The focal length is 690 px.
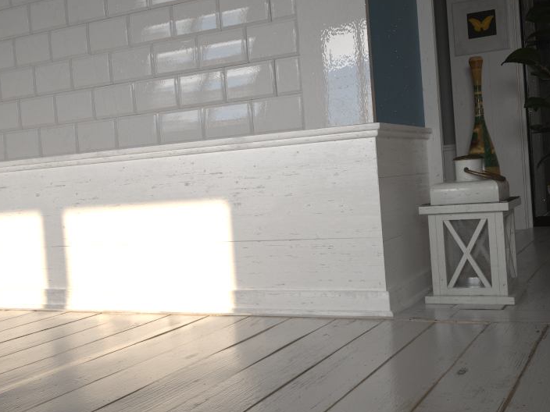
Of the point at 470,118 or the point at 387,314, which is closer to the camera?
the point at 387,314

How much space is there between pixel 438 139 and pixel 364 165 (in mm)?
573

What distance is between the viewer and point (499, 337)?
174cm

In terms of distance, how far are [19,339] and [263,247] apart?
820 mm

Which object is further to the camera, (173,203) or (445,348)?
(173,203)

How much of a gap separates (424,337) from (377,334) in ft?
0.45

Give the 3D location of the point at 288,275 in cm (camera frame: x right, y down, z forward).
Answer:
(5, 23, 228)

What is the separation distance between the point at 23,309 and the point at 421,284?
5.16ft

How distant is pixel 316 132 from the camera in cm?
217

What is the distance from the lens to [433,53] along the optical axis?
8.38ft

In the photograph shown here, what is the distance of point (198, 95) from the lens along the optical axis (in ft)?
7.79

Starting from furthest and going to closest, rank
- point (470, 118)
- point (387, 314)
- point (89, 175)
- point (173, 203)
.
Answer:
point (470, 118) > point (89, 175) > point (173, 203) > point (387, 314)

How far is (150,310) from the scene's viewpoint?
2538 mm

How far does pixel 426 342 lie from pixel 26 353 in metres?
1.14

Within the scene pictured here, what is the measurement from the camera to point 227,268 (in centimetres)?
240

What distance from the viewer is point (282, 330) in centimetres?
206

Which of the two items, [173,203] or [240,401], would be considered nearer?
[240,401]

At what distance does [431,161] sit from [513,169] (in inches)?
81.9

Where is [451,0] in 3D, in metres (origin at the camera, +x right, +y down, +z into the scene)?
(1.18, -1.38, 4.54)

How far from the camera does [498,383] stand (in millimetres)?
1383

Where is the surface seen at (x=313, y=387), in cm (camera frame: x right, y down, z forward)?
(8, 39, 148)

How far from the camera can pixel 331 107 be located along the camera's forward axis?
2.14m

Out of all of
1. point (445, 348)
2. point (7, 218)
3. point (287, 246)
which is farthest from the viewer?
point (7, 218)
